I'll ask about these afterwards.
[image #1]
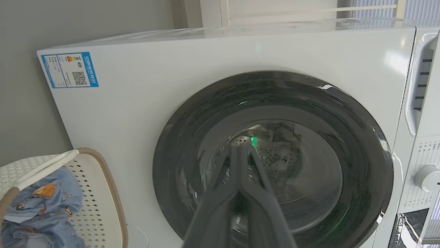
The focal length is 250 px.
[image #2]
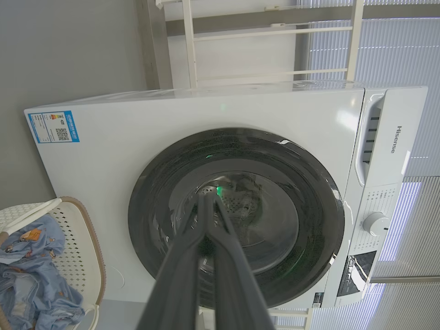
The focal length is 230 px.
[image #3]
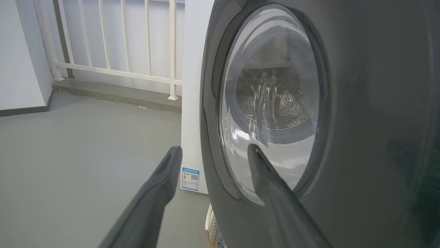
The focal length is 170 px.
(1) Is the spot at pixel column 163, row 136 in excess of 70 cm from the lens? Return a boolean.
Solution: true
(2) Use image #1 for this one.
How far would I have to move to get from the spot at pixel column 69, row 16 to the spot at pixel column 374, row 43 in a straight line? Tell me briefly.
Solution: Best guess: 61.2 cm.
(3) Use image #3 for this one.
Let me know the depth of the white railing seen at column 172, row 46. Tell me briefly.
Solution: 108.6 cm.
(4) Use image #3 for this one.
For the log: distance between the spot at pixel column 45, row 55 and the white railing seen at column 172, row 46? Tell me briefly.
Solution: approx 98.1 cm
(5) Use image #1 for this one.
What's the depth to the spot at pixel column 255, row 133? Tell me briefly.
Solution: About 49.2 cm.
